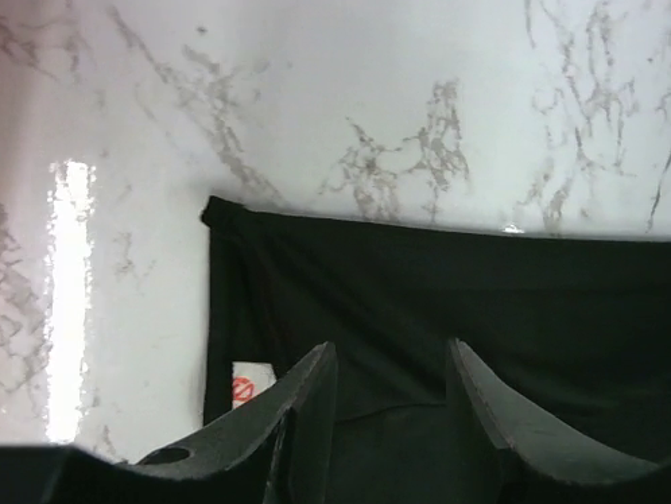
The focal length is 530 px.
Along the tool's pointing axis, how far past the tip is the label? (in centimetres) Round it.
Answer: 5 centimeters
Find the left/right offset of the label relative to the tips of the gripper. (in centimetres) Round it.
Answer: left 7 centimeters
